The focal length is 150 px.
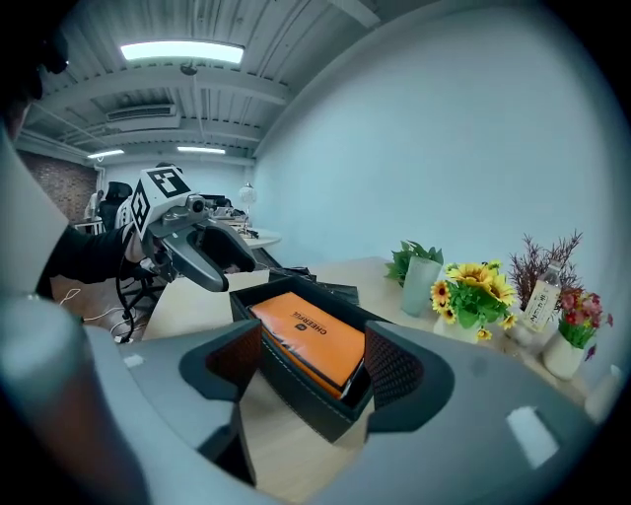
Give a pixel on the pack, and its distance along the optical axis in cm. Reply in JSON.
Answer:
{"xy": [305, 329], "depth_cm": 16.9}

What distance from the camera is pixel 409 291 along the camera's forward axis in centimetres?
33.4

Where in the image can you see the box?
(295, 395)

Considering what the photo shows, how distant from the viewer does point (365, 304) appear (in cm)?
37.5

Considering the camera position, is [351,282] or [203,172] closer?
[351,282]

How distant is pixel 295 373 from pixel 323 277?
41.1 cm

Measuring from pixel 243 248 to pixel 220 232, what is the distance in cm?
4.6

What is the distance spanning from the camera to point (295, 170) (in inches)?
74.82

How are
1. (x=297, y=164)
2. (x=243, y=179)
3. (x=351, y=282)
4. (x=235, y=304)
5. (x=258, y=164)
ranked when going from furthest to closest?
(x=243, y=179) → (x=258, y=164) → (x=297, y=164) → (x=351, y=282) → (x=235, y=304)

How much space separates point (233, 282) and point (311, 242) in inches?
51.96

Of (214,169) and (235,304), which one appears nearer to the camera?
(235,304)

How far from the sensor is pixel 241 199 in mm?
928

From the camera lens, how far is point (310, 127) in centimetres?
153.4

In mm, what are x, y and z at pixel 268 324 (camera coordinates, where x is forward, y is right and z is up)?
(166, -58, -93)

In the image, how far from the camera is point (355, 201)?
112.9cm

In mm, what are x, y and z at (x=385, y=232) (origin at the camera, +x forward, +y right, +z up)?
(944, 469, 117)

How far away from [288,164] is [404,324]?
2.402 m

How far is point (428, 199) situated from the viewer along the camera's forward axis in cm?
68.4

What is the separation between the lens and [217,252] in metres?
0.216
